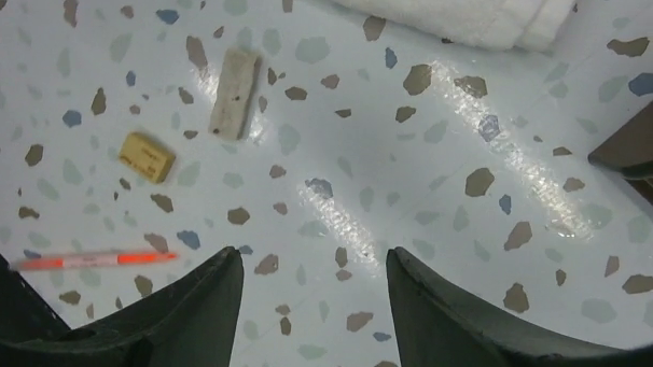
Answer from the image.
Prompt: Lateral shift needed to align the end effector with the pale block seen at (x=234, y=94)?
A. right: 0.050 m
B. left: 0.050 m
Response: B. left: 0.050 m

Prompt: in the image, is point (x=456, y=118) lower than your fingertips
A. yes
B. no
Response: B. no

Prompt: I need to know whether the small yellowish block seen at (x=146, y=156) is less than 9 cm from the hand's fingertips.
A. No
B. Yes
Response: A. No

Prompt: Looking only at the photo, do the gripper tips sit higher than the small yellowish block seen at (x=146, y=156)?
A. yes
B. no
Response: B. no

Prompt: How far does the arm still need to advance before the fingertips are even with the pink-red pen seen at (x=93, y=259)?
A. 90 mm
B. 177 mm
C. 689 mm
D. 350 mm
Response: A. 90 mm

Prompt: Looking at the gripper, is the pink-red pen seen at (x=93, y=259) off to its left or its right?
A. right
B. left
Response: B. left

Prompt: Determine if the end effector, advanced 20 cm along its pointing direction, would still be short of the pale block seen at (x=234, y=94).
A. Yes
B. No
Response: B. No

